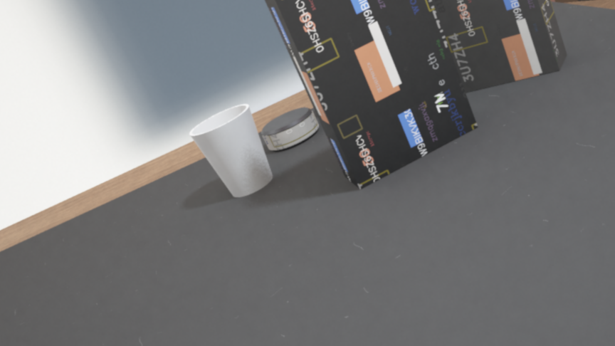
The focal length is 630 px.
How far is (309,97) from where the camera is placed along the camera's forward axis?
69.1 cm

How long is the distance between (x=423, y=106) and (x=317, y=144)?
244mm

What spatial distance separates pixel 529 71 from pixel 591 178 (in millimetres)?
292

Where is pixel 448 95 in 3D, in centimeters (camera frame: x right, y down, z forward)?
(15.3, -8.3, 67.9)

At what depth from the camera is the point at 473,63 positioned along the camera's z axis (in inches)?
31.15

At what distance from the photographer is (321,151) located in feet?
2.810

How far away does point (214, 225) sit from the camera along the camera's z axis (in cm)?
77.5

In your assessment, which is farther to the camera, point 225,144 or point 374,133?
point 225,144

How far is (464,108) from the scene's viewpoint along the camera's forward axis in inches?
27.06

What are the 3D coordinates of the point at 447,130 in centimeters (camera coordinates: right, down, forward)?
(15.3, -4.6, 68.9)

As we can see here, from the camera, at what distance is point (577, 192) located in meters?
0.494

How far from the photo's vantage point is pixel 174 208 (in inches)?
35.78

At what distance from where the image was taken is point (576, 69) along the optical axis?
728 millimetres

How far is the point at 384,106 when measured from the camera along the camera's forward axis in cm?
66.4

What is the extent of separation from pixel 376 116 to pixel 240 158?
21.2 cm

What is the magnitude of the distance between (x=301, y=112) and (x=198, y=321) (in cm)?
45.1

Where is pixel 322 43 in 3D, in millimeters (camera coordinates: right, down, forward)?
(15, -130, 632)

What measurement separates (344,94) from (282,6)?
109 millimetres

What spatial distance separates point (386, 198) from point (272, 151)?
0.354 metres
